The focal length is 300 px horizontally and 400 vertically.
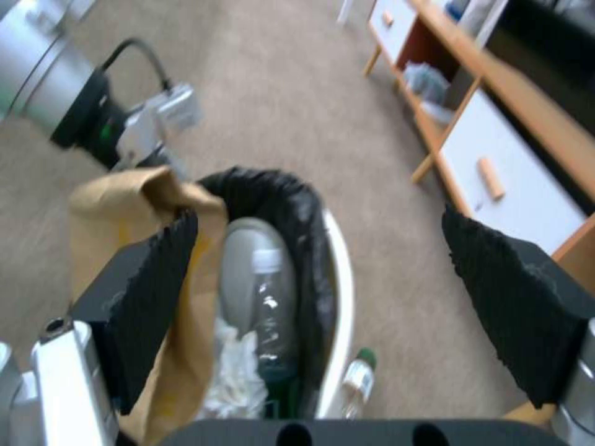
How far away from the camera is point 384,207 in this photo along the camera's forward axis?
104.0 cm

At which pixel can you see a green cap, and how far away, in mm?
(367, 355), 609 mm

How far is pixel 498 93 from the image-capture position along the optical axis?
2.919ft

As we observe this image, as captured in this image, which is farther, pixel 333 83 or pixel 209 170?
pixel 333 83

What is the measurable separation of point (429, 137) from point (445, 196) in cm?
25.5

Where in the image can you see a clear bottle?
[273,310]

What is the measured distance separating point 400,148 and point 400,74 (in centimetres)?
25.8

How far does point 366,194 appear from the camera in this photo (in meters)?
1.036

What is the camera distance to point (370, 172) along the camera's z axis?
1.140 metres

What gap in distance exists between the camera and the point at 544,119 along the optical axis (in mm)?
789

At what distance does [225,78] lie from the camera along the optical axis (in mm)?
1116

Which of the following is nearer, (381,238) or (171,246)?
(171,246)

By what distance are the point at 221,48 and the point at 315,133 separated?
484mm

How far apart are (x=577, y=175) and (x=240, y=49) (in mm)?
1173

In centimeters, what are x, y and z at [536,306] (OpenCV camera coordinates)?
(6.2, 1.6, 7.9)

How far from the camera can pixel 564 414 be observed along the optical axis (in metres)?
0.074

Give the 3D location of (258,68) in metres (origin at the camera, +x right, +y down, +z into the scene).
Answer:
(-0.162, -0.490, 1.267)

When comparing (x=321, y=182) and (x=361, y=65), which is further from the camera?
(x=361, y=65)

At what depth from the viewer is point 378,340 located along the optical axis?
0.705 meters
